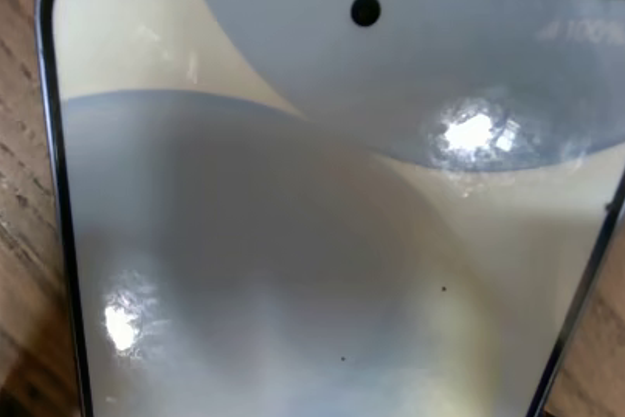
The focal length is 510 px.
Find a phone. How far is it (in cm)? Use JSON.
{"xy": [351, 143], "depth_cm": 7.1}
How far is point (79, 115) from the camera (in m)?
0.070
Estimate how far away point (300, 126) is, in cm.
7.0
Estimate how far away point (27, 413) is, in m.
0.095
